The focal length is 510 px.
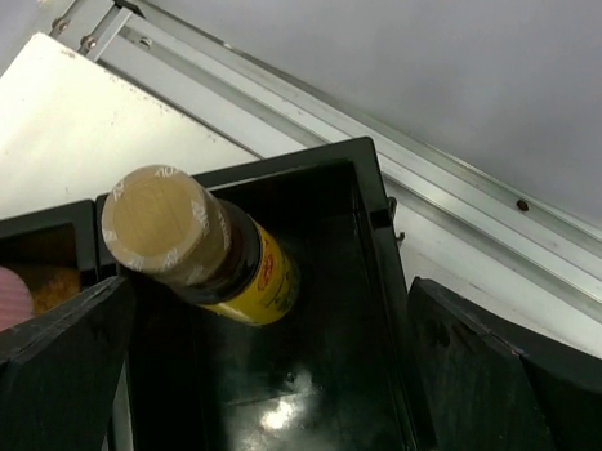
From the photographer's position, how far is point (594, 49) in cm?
17.6

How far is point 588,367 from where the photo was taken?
8.2 centimetres

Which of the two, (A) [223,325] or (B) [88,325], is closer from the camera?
(B) [88,325]

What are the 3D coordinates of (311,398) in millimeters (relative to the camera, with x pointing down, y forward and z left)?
(87, 258, -5)

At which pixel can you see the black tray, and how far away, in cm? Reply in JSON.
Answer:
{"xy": [369, 187], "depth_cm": 19.9}

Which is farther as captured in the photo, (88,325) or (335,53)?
(335,53)

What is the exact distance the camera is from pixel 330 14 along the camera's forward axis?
25.1 centimetres

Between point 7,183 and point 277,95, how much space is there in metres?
0.182

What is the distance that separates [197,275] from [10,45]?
318mm

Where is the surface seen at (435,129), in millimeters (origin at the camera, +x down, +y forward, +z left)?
(-55, 293, -76)

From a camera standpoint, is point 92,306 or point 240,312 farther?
point 240,312

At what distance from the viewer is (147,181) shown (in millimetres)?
127

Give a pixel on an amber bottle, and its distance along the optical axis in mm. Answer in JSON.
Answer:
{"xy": [201, 246], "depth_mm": 126}

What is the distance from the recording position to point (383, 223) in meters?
0.195

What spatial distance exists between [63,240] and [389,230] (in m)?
0.148

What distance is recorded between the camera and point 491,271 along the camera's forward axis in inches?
10.72

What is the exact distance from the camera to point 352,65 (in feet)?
0.932

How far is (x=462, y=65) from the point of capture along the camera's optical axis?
22.7 cm

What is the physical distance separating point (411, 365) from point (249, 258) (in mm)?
70
